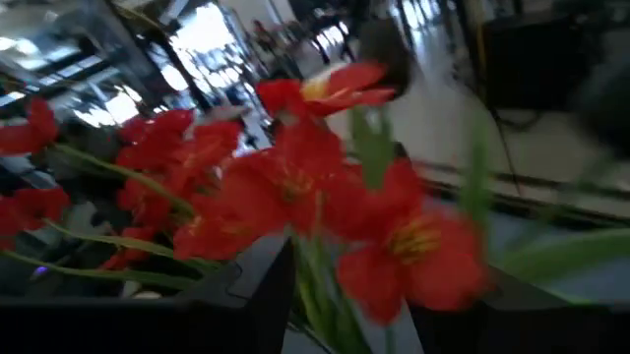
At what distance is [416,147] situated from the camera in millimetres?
2329

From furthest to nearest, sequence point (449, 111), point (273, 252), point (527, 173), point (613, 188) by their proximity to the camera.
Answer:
1. point (449, 111)
2. point (527, 173)
3. point (613, 188)
4. point (273, 252)

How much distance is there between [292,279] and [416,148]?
234.7 cm

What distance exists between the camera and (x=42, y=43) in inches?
153.71

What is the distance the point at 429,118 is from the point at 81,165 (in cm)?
263.4

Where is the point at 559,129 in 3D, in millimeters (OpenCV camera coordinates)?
(1338, -271, 1754)

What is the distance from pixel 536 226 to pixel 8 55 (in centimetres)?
542.5

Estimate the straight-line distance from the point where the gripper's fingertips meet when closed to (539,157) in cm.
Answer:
191.7

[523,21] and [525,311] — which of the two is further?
[523,21]

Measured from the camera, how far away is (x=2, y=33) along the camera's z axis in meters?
3.715

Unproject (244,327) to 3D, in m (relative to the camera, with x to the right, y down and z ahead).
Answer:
(-0.013, 0.025, 0.054)

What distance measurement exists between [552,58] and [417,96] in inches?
53.49

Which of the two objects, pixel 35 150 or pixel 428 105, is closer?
pixel 35 150

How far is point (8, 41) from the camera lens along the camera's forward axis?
375.4 cm

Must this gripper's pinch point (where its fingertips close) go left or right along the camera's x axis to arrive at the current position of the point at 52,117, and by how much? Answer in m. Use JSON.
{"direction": "left", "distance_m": 0.270}

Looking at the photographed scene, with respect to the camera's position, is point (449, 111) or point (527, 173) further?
point (449, 111)

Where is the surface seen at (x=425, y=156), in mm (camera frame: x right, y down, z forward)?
(733, -145, 2179)

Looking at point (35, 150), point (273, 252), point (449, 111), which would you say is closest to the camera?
point (273, 252)

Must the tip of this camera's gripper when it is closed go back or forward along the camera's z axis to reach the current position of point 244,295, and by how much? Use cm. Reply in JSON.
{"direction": "back", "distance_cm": 5.0}

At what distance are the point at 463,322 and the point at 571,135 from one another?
2090 millimetres

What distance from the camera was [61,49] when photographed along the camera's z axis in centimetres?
398.4

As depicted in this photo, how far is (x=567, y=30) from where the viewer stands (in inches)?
67.10

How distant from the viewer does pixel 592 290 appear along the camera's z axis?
301 mm

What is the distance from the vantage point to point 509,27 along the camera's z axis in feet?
6.324

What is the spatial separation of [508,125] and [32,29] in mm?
5214

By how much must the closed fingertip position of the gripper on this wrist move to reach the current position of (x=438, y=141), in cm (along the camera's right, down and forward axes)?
(84.8, -28.3, 216.7)

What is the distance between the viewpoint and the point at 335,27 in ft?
13.291
